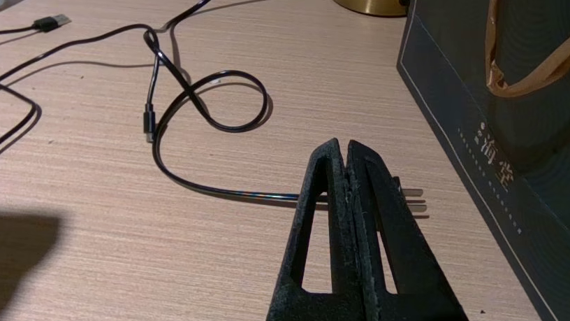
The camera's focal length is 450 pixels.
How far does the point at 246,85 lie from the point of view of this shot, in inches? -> approx. 15.4 in
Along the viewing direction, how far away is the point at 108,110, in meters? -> approx. 0.370 m
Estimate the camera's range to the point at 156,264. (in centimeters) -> approx. 26.6 cm
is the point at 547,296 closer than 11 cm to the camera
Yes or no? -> no
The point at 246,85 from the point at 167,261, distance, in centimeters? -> approx. 17.9 cm
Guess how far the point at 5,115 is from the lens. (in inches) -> approx. 14.4 in
